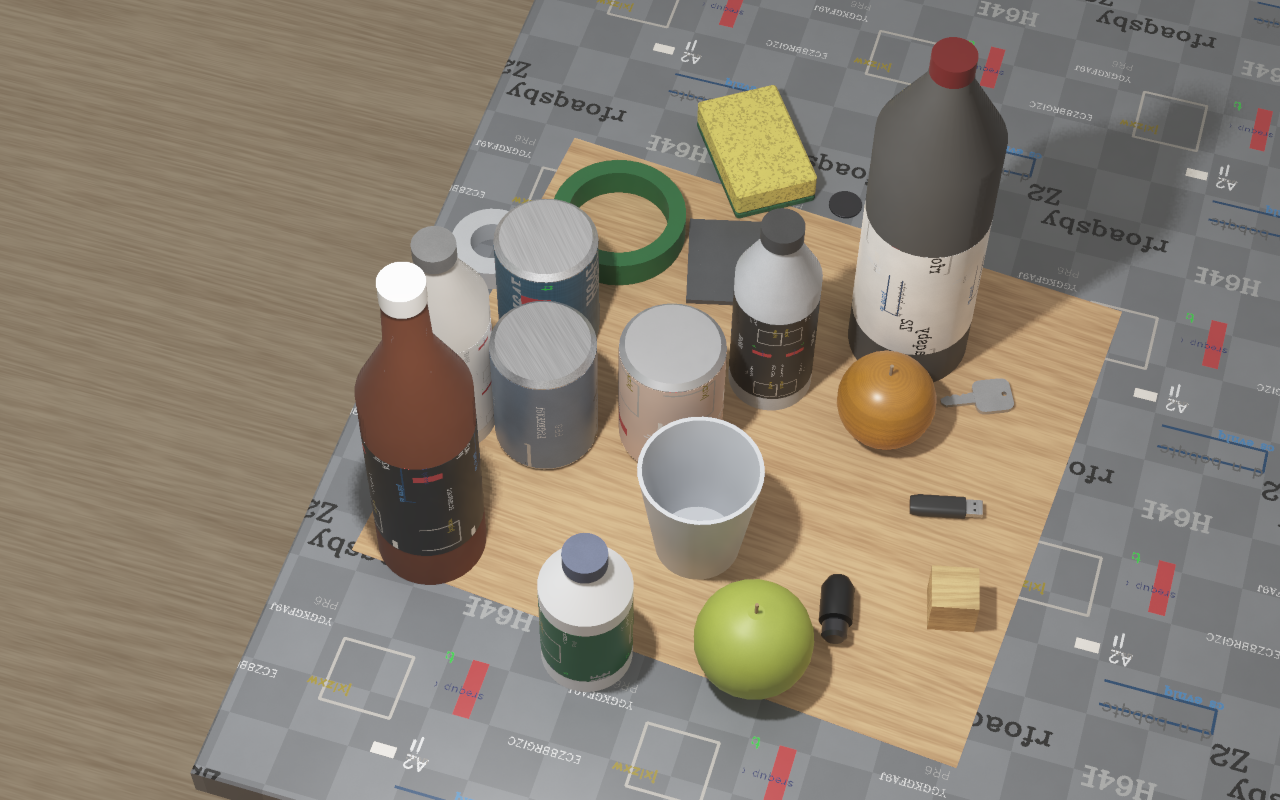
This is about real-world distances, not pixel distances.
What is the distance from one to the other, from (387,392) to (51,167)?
1.468m

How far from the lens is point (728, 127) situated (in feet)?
6.254

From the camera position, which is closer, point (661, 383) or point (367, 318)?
point (661, 383)

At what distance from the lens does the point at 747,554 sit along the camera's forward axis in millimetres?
1729

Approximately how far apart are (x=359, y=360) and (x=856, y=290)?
3.521ft

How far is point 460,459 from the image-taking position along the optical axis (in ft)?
5.255

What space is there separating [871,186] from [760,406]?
0.671ft

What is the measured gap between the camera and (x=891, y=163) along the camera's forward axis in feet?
5.327

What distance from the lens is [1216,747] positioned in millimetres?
1649

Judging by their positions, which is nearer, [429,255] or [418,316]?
[418,316]

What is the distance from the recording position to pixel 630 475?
176.4cm

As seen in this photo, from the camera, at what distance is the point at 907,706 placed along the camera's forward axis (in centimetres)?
166.4

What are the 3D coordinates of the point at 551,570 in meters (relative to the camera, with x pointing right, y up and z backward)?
(-0.057, -0.110, -1.600)

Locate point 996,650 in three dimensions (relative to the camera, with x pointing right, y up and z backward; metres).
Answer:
(0.243, -0.171, -1.688)

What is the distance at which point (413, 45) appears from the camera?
2.996m

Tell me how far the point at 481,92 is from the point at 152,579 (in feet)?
2.427

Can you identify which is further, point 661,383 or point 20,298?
point 20,298
